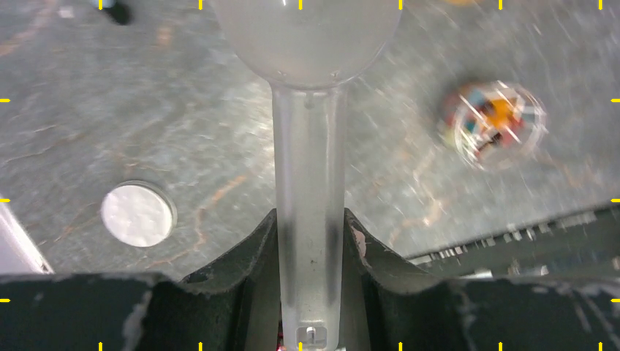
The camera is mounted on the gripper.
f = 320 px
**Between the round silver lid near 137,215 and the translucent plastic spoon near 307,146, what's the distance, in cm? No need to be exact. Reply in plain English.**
Straight-line distance, the round silver lid near 137,215 to the translucent plastic spoon near 307,146: 35 cm.

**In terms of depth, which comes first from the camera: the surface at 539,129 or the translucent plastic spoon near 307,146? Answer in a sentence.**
For the surface at 539,129 versus the translucent plastic spoon near 307,146, closer to the camera is the translucent plastic spoon near 307,146.

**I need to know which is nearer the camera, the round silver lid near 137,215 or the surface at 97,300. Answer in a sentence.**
In the depth comparison of the round silver lid near 137,215 and the surface at 97,300, the closer one is the surface at 97,300.

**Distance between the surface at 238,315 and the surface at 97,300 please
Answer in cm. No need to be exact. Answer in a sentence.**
A straight line from the surface at 238,315 to the surface at 97,300 would be 3 cm long.

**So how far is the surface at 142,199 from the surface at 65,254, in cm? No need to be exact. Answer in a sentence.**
The estimated distance from the surface at 65,254 to the surface at 142,199 is 15 cm.

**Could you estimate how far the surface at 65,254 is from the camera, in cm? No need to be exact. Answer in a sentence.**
The distance between the lens and the surface at 65,254 is 40 cm.

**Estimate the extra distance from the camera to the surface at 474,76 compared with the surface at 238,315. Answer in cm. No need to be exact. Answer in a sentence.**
The extra depth of the surface at 474,76 over the surface at 238,315 is 28 cm.

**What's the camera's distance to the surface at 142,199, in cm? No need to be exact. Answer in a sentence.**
The estimated depth of the surface at 142,199 from the camera is 37 cm.

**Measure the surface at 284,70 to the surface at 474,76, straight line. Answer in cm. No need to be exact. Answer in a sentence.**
The actual distance between the surface at 284,70 and the surface at 474,76 is close to 31 cm.

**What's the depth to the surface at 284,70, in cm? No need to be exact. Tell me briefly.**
The depth of the surface at 284,70 is 10 cm.

